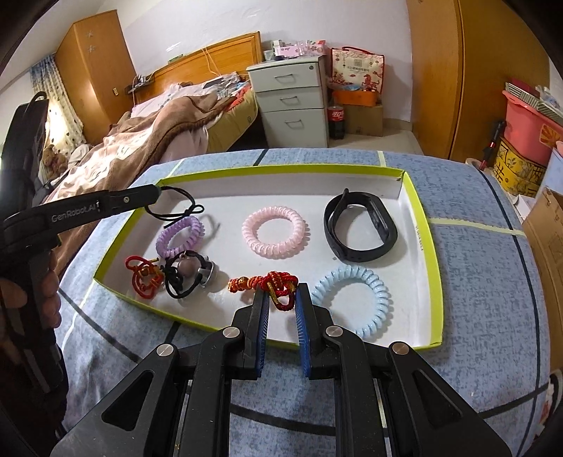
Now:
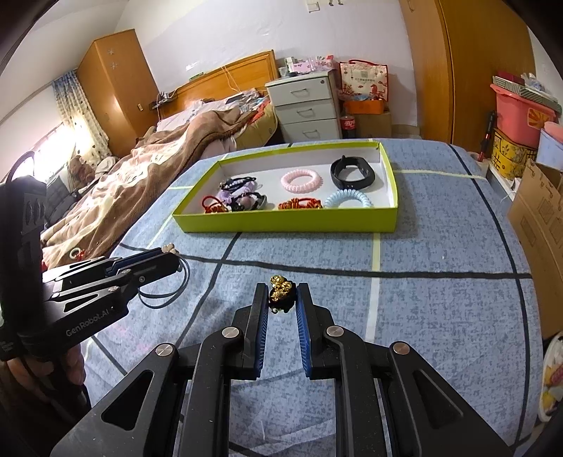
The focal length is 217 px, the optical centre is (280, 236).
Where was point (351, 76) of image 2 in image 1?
[343, 64]
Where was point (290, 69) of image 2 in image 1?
[276, 53]
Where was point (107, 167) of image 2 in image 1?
[80, 156]
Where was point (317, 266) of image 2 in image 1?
[291, 416]
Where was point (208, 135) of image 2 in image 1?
[175, 126]
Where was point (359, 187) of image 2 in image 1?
[369, 257]
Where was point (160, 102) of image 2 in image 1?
[136, 86]
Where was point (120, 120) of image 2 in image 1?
[95, 106]
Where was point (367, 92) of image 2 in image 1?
[359, 82]
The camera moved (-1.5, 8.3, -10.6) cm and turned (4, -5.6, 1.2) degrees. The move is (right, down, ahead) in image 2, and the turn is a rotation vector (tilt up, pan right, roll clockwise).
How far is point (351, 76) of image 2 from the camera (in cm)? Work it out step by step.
In image 1: (343, 64)
Lens distortion: too large to triangulate
Depth: about 112.5 cm
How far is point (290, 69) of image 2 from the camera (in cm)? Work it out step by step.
In image 1: (276, 53)
Lens distortion: too large to triangulate
Depth: about 124.4 cm
